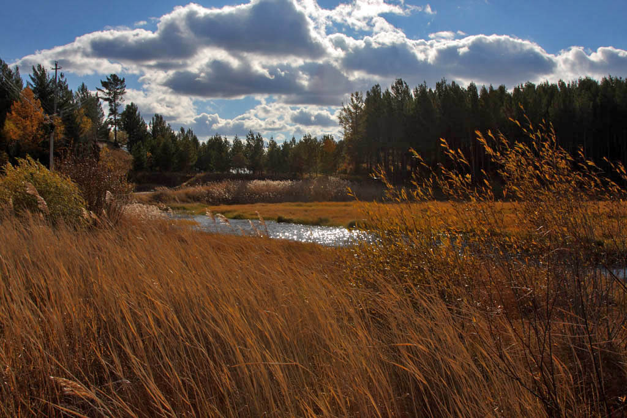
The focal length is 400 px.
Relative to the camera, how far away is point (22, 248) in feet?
16.0

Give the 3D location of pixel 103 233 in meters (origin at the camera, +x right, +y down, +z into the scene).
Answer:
(-3.74, 0.44, 7.12)

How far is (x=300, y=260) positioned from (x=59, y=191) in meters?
6.03

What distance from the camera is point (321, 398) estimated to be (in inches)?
85.4

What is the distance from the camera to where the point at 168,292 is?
338cm

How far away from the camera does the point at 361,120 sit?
5231 cm

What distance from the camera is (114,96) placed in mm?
72062

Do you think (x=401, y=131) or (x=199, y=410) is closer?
(x=199, y=410)

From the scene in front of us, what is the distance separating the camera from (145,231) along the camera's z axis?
25.2ft

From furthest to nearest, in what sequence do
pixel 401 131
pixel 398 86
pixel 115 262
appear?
pixel 398 86
pixel 401 131
pixel 115 262

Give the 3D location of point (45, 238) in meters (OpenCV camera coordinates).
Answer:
(-3.65, 0.41, 5.43)

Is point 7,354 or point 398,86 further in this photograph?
point 398,86

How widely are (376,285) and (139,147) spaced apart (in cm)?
6744

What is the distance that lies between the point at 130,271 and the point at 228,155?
6524 centimetres

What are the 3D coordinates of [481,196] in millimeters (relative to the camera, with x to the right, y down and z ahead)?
(2006, -153, 4766)

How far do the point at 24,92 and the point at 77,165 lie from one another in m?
40.1

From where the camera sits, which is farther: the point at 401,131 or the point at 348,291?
the point at 401,131

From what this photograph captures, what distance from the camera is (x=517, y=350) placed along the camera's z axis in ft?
8.59

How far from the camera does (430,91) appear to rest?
171 ft

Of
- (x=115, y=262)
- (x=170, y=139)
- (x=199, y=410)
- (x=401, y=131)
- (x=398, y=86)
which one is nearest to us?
(x=199, y=410)

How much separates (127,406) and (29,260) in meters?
3.03

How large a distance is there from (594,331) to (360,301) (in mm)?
1636

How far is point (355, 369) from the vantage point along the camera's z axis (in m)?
2.26
